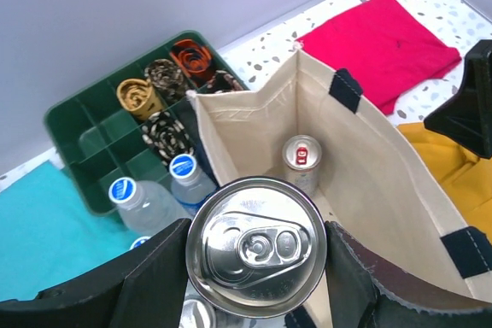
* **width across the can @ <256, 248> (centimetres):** 5.3
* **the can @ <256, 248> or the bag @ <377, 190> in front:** can
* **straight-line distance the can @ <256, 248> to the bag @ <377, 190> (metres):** 0.304
